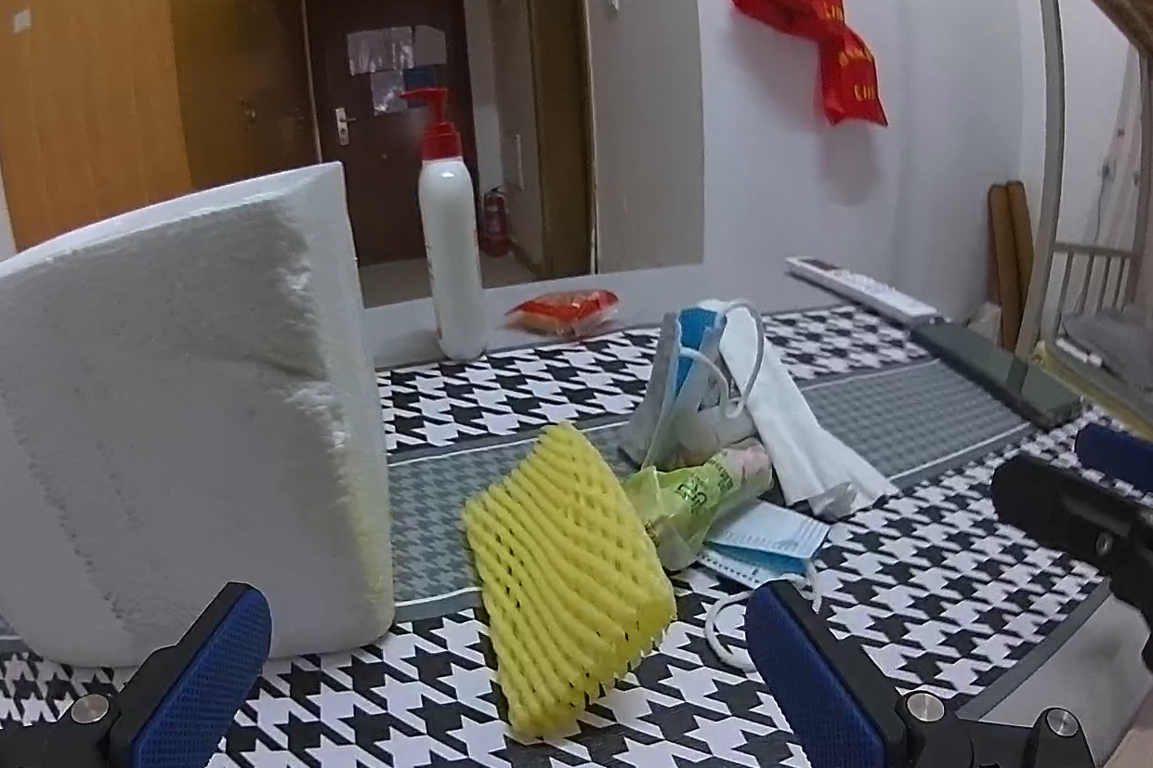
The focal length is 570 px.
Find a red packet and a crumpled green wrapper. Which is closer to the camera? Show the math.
Red packet: pixel (566, 310), depth ~ 44.3 cm
Crumpled green wrapper: pixel (699, 492), depth ~ 20.4 cm
Compare the depths: 20.4 < 44.3
Closer to the camera: crumpled green wrapper
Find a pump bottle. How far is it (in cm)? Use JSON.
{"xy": [450, 236], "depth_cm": 37.9}
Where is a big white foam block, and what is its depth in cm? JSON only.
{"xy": [150, 412], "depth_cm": 13.9}
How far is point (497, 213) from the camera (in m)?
3.656
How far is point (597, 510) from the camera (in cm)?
18.7
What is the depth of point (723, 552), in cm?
22.1
